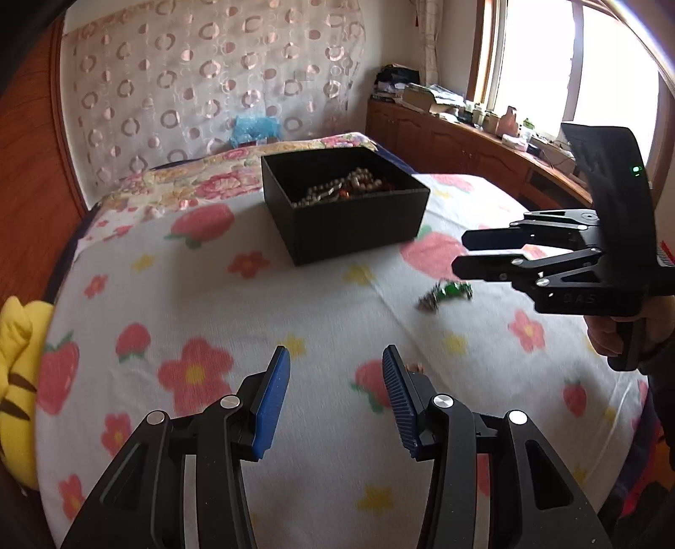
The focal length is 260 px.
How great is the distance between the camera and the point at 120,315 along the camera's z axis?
6.49 inches

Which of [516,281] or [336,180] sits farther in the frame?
[336,180]

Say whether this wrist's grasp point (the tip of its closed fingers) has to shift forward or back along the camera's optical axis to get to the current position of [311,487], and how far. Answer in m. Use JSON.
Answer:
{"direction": "back", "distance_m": 0.025}

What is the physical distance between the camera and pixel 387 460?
11.7cm

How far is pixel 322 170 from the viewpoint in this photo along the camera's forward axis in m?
0.282

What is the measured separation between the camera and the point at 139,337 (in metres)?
0.155

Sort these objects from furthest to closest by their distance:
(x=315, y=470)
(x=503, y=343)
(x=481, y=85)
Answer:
(x=481, y=85) → (x=503, y=343) → (x=315, y=470)

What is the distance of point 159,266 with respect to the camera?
207 millimetres

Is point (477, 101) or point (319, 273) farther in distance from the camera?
point (477, 101)

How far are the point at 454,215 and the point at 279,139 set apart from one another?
6.133 feet

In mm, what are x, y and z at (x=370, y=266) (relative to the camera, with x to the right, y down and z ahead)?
(29, -18, 222)

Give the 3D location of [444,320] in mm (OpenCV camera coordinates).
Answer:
(82, 26, 186)

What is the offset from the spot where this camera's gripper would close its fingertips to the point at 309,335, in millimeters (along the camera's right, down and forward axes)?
(-18, -3, 41)

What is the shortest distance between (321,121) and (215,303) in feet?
7.021

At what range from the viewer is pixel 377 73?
1671 mm

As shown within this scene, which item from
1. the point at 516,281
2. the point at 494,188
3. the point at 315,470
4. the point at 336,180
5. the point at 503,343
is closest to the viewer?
the point at 315,470

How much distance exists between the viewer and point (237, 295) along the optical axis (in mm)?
191

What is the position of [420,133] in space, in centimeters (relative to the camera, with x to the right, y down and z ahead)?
(58.7, -107.8, 152.2)

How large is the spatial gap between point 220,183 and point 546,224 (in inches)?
43.22

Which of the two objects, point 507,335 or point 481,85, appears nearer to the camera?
point 507,335

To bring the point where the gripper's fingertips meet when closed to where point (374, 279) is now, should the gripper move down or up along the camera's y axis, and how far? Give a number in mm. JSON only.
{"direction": "up", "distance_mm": 41}

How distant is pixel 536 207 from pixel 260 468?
1.450 m

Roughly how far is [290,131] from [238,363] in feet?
6.964

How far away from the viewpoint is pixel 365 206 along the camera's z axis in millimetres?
196

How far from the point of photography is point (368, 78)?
1685 mm

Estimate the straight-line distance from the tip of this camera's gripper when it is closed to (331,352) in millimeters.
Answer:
35

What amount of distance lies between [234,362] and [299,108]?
213.4 centimetres
